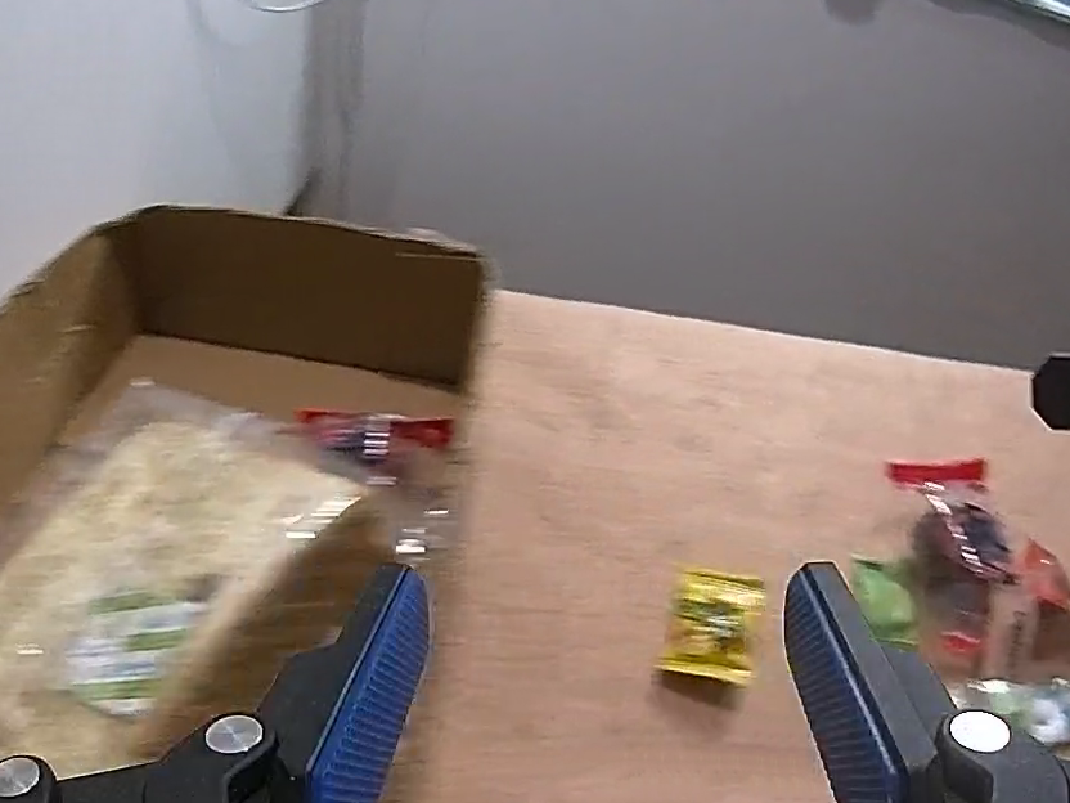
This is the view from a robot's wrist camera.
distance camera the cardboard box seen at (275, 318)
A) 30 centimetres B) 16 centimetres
A) 30 centimetres
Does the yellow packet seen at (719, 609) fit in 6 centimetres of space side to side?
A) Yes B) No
A) Yes
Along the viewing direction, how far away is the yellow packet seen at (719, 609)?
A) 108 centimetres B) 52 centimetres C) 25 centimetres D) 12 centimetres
C) 25 centimetres
